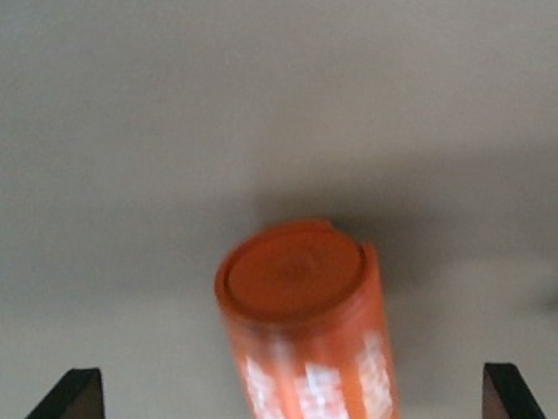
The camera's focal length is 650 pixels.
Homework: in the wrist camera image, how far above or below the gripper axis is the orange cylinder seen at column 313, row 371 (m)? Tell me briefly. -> Roughly 0.001 m up.
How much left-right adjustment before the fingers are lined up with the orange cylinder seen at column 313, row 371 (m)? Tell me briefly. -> About 0.004 m to the right, I think.
